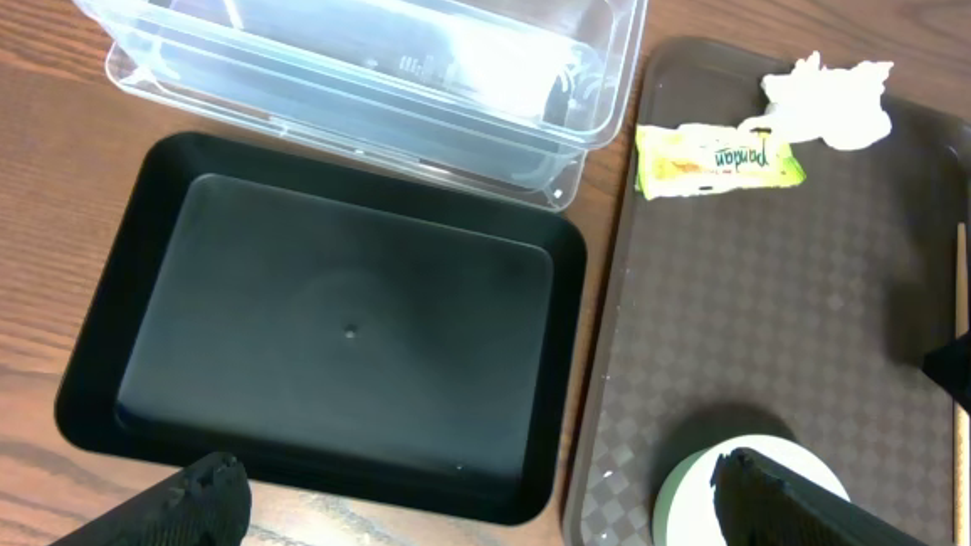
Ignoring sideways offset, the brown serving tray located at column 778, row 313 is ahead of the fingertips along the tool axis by 0.272 m.
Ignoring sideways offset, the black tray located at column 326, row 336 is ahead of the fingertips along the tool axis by 0.222 m.
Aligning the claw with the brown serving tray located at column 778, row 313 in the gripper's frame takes 0.215 m right and 0.116 m down.
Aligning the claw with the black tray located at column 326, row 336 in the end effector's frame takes 0.095 m left and 0.106 m down.
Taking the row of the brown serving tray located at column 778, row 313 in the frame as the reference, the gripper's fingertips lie below it.
